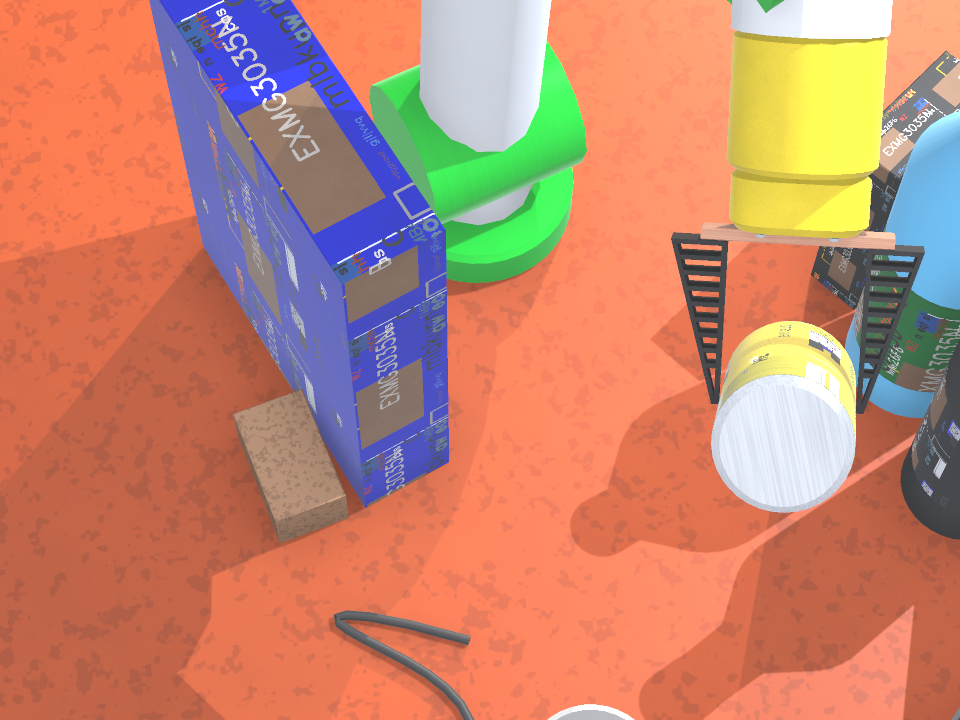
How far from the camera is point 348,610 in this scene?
1.392 meters

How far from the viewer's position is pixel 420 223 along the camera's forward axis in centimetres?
115.9

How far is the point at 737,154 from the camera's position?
3.473ft

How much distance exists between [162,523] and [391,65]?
0.363 m

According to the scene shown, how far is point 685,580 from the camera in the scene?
1405 millimetres

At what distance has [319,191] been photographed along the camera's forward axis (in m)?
1.167

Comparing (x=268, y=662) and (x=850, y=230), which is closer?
(x=850, y=230)

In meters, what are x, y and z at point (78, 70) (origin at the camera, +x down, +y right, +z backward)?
(-0.198, -0.275, -1.559)

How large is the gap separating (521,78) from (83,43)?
395 millimetres

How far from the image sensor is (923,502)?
55.14 inches

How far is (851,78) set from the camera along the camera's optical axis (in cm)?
103.2

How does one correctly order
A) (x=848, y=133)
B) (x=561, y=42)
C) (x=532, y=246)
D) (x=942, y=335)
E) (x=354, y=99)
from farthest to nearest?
1. (x=561, y=42)
2. (x=532, y=246)
3. (x=942, y=335)
4. (x=354, y=99)
5. (x=848, y=133)

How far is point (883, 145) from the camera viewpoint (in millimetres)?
1340

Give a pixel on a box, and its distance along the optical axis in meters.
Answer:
(291, 466), 1.394 meters

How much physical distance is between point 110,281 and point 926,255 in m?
0.537

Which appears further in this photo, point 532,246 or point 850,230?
point 532,246

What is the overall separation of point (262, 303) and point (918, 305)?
39.5 cm

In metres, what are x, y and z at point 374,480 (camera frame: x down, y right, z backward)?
(0.074, -0.065, -1.393)
